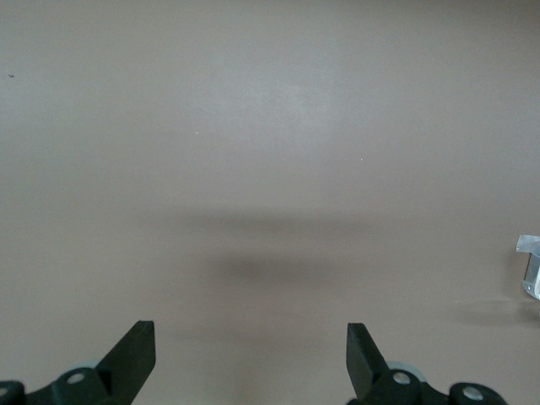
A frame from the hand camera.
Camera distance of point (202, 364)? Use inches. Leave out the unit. 23.8
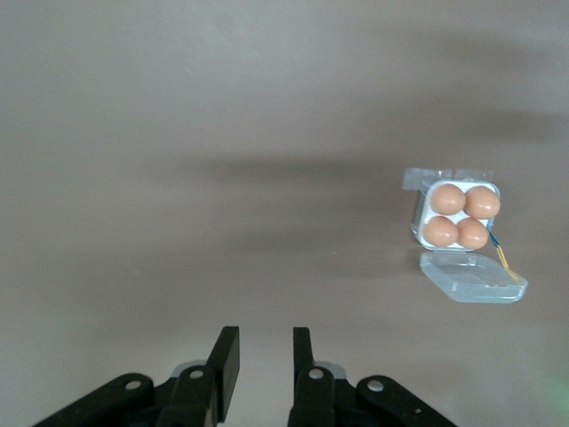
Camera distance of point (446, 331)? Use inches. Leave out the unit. 22.7
